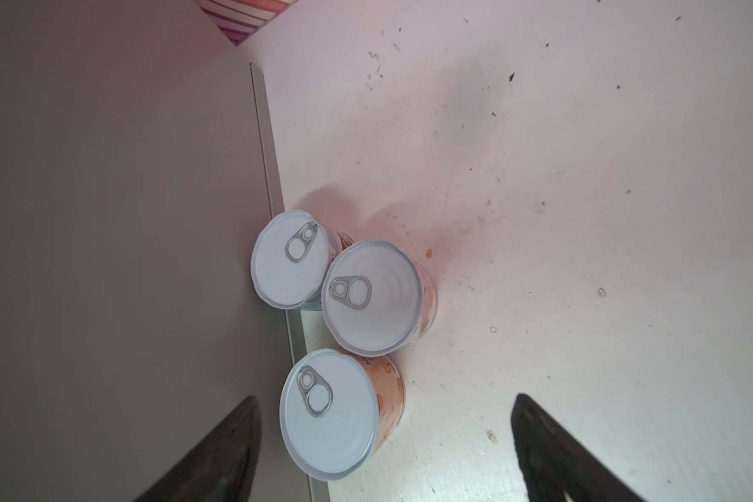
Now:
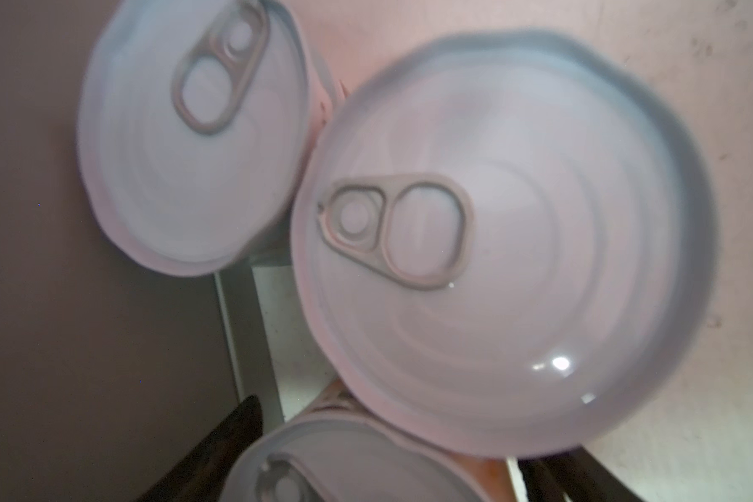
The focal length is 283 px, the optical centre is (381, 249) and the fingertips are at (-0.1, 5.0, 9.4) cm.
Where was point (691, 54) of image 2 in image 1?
[477, 221]
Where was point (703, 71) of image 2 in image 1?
[482, 229]
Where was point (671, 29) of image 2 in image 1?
[470, 212]
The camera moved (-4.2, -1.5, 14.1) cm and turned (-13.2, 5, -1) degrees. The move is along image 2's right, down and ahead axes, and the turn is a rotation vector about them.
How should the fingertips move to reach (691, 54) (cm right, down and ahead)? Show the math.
Match in image 1: (477, 221)
Lens distortion: small
Corrected for the turn = (477, 221) rotated by (13.2, -5, 1) degrees = (455, 156)
Shift in x = 455 - 691 = -236 px
Pixels from centre = 455 - 381 = 74 px
Depth = (focal length * move right - pixels from centre * move ahead) / shift = (283 * (-4.2) - 74 * 14.1) / (-236) = (-1188.6 - 1043.4) / (-236) = -2232 / (-236) = 9.5 cm
Right of the camera: about 10.5 cm
Down from the camera: about -6.1 cm
Offset = (right, down, depth) - fingertips = (10.5, -6.1, 9.5) - (-0.1, 5.0, 9.4) = (10.6, -11.1, 0.1) cm
Between the fingers? no
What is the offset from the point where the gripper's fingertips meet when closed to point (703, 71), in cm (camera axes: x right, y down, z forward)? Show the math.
Match in image 1: (482, 229)
Lens distortion: small
Corrected for the turn = (482, 229) rotated by (13.2, -5, 1) degrees = (459, 164)
Shift in x = 459 - 703 = -244 px
Pixels from centre = 459 - 381 = 78 px
Depth = (focal length * move right - pixels from centre * move ahead) / shift = (283 * (-4.2) - 78 * 14.1) / (-244) = (-1188.6 - 1099.8) / (-244) = -2288.4 / (-244) = 9.4 cm
Right of the camera: about 10.7 cm
Down from the camera: about -5.5 cm
Offset = (right, down, depth) - fingertips = (10.7, -5.5, 9.4) - (-0.1, 5.0, 9.4) = (10.8, -10.5, 0.0) cm
Between the fingers? no
